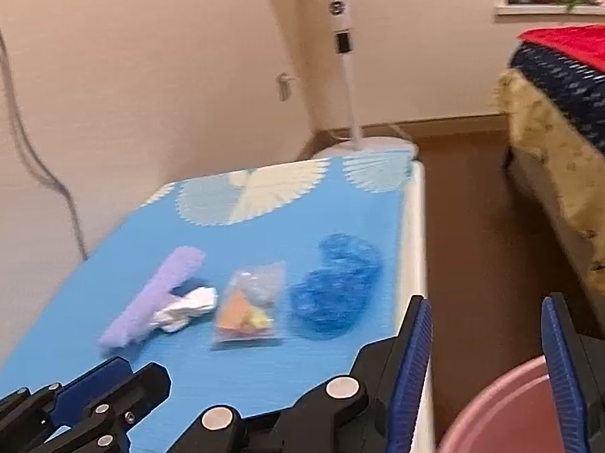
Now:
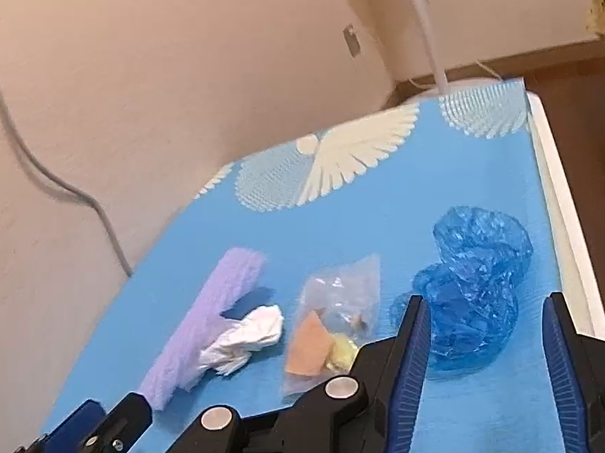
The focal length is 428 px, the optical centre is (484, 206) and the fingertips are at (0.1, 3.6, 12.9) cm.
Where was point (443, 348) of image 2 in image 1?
[319, 317]
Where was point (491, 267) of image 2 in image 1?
[353, 270]
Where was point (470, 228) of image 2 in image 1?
[343, 247]
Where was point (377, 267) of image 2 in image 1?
[284, 268]
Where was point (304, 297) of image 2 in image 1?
[234, 281]
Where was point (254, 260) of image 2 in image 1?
[199, 255]
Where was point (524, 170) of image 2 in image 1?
[390, 218]
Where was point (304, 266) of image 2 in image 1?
[231, 264]
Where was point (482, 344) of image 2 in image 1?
[342, 316]
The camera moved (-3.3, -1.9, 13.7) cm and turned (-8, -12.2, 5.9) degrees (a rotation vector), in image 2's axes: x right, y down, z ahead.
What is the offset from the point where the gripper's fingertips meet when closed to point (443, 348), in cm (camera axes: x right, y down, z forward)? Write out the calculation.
Match in image 1: (319, 317)
Lens distortion: too large to triangulate
Estimated depth: about 20.0 cm
Right of the camera: about -2.0 cm
Down from the camera: about 6.9 cm
From the fingertips = (right, down, depth) - fingertips = (-2.0, 6.9, 20.0) - (0.1, 3.6, 12.9) = (-2.1, 3.3, 7.1) cm
Is that point where the fingertips would close? no
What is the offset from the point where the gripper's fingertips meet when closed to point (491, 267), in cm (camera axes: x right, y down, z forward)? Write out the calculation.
Match in image 1: (353, 270)
Lens distortion: too large to triangulate
Estimated depth: about 20.9 cm
Right of the camera = (x - centre x) * depth / focal length = (491 - 484) * 20.9 / 428 = 0.3 cm
Down from the camera = (y - centre y) * depth / focal length = (267 - 206) * 20.9 / 428 = 3.0 cm
From the fingertips = (right, down, depth) - fingertips = (0.3, 3.0, 20.9) - (0.1, 3.6, 12.9) = (0.2, -0.6, 8.0) cm
Is that point where the fingertips would close? no
